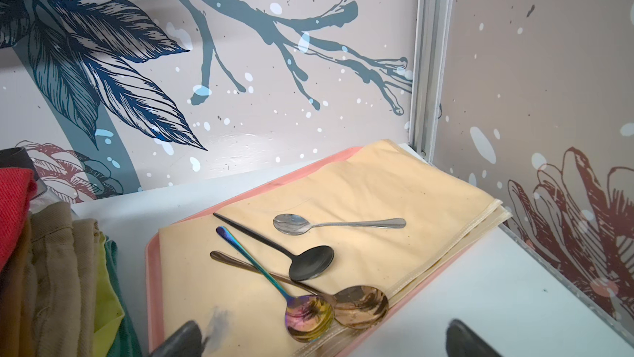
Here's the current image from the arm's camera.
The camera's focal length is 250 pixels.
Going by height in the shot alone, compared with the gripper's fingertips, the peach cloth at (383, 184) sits higher.
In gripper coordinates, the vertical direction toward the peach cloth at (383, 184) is down.
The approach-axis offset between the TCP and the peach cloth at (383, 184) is 27.3 cm.
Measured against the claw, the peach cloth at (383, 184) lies right.
